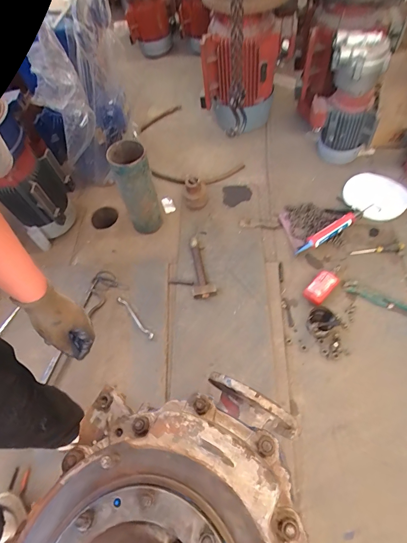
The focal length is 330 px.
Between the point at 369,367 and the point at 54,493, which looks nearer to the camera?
the point at 54,493

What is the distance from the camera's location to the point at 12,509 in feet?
3.30

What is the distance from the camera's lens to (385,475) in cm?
105.3

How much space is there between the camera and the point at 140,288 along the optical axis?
57.10 inches

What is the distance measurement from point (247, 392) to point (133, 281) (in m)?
0.94

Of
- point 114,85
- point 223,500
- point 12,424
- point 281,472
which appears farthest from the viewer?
point 114,85

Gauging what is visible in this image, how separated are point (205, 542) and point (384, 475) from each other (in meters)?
0.93

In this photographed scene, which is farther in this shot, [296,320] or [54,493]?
[296,320]

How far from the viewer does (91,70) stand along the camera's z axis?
1293 mm

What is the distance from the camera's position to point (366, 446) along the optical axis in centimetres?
108.9

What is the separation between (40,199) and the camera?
139.8 centimetres

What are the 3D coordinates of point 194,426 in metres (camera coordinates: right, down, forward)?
(-0.013, 0.225, 0.485)

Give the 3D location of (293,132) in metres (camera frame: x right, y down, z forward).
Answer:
(0.473, -0.730, 1.752)

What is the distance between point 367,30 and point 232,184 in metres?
0.81

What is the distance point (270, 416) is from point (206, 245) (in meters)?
0.95

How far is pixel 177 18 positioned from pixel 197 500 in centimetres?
256.1

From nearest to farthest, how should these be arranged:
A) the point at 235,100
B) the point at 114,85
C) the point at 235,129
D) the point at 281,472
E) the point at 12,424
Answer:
1. the point at 281,472
2. the point at 12,424
3. the point at 235,100
4. the point at 235,129
5. the point at 114,85

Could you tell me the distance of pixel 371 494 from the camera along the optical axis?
1.03 meters

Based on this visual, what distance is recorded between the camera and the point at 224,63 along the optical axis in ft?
4.96

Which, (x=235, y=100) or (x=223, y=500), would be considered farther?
(x=235, y=100)

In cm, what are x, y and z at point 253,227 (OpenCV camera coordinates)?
(23.5, -21.0, 157.5)

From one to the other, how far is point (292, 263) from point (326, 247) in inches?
6.96

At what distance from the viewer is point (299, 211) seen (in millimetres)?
1552
